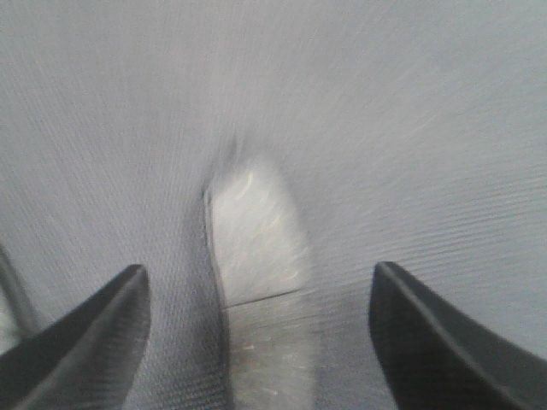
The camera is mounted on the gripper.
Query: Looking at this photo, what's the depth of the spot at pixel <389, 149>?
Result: About 7.7 inches.
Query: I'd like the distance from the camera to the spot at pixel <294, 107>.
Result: About 7.5 inches.
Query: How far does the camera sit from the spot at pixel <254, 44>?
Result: About 7.4 inches.
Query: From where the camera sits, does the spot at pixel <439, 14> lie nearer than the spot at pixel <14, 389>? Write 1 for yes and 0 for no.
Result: 0
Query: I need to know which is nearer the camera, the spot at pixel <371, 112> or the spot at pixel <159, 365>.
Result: The spot at pixel <159, 365>.
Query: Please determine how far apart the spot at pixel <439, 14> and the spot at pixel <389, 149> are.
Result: About 3.0 inches.
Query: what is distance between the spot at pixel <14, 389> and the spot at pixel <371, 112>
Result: About 6.7 inches.
